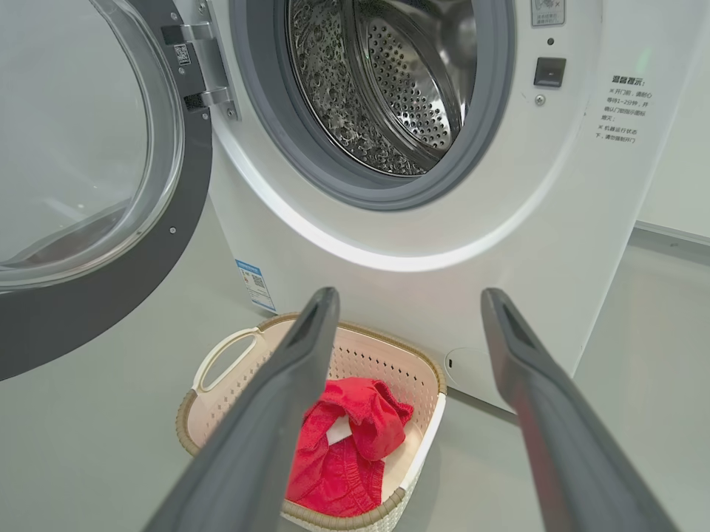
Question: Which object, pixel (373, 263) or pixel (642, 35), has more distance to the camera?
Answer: Pixel (373, 263).

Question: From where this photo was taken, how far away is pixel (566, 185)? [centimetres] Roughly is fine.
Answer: Around 28 cm.

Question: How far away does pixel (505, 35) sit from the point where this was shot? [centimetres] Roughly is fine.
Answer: Around 27 cm.

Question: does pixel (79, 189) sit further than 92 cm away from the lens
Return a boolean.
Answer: False

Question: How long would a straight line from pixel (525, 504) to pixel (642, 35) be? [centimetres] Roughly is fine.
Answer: Around 49 cm.

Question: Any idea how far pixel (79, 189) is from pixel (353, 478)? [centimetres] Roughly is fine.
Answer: Around 43 cm.

